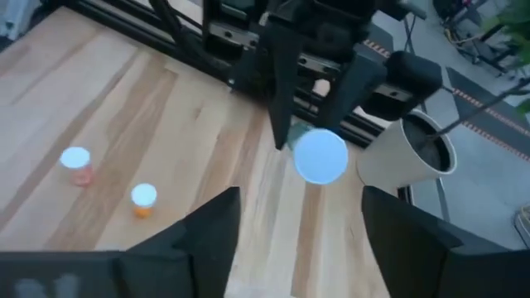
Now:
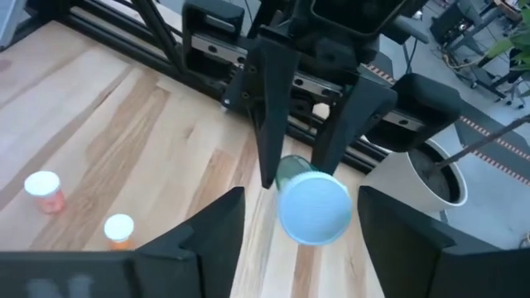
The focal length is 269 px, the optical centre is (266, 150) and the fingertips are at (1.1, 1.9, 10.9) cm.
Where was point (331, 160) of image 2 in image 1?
[332, 127]
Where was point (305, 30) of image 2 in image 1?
[308, 15]
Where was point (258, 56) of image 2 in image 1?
[269, 40]
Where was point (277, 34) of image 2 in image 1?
[284, 20]
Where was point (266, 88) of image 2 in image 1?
[276, 68]
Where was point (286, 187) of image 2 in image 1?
[297, 143]
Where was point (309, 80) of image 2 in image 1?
[312, 59]
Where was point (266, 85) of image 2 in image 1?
[276, 65]
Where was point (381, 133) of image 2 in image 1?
[375, 105]
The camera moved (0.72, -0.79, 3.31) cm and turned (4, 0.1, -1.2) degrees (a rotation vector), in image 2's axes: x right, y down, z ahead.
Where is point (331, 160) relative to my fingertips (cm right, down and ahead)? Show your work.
In image 1: (332, 127)
Lens distortion: small
Corrected for the turn = (332, 127) rotated by (-4, -0.1, 1.2) degrees = (332, 147)
Disparity in y = 147 - 160 = -13 px
Pixels from centre = 147 - 150 = -3 px
Depth = (focal length * move down - pixels from centre * move ahead) / disparity = (269 * (-0.79) - (-3) * 3.31) / (-13) = (-212.51 - (-9.93)) / (-13) = -202.58 / (-13) = 15.6 cm
Right of the camera = (x - centre x) * depth / focal length = (331 - 266) * 15.6 / 269 = 3.8 cm
Down from the camera = (y - centre y) * depth / focal length = (160 - 150) * 15.6 / 269 = 0.6 cm
From the fingertips = (right, down, depth) - fingertips = (3.8, 0.6, 15.6) - (1.1, 1.9, 10.9) = (2.7, -1.3, 4.7) cm
Between the fingers? no
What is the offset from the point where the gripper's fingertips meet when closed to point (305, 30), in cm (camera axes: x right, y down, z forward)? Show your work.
In image 1: (308, 15)
Lens distortion: small, but the shift is too small to rely on once the turn is undone
Depth by eye: about 16.8 cm
Right of the camera = (x - centre x) * depth / focal length = (305 - 266) * 16.8 / 269 = 2.4 cm
Down from the camera = (y - centre y) * depth / focal length = (30 - 150) * 16.8 / 269 = -7.5 cm
From the fingertips = (right, down, depth) - fingertips = (2.4, -7.5, 16.8) - (1.1, 1.9, 10.9) = (1.3, -9.4, 5.9) cm
Between the fingers? no
